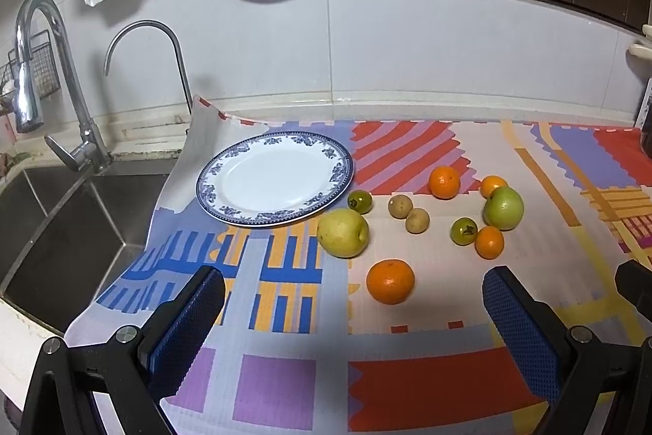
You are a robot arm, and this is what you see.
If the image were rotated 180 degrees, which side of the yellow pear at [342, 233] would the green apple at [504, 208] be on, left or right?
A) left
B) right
A)
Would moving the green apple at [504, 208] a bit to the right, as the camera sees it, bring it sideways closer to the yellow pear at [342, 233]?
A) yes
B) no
B)
